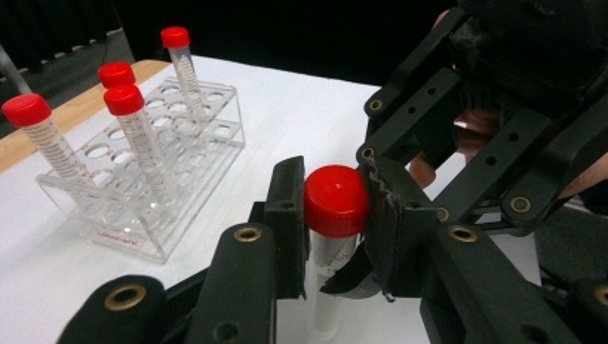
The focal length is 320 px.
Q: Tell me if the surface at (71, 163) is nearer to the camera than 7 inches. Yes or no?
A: no
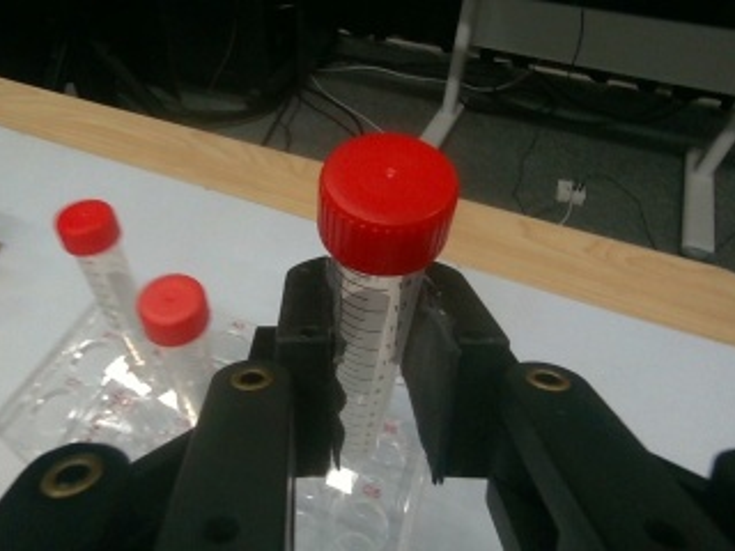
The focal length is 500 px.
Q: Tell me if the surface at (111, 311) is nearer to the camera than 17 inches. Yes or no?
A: yes
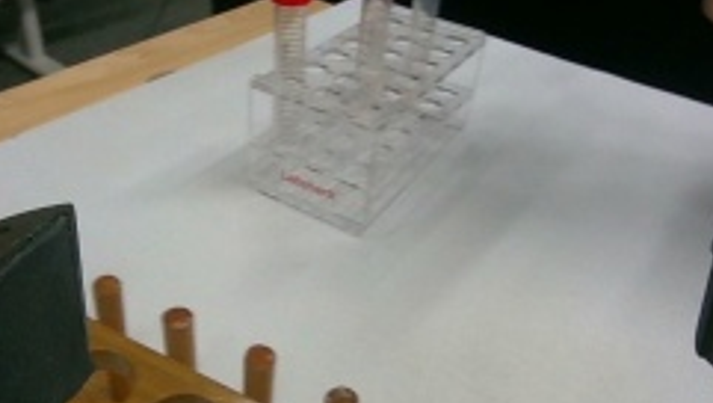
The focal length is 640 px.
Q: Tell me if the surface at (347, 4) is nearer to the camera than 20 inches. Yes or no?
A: no
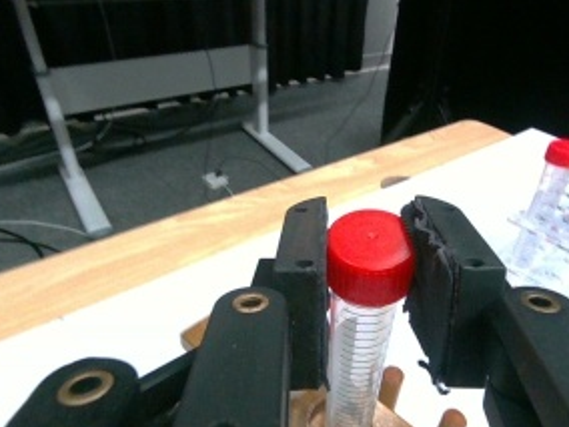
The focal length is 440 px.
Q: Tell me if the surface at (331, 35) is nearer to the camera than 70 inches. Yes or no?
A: no
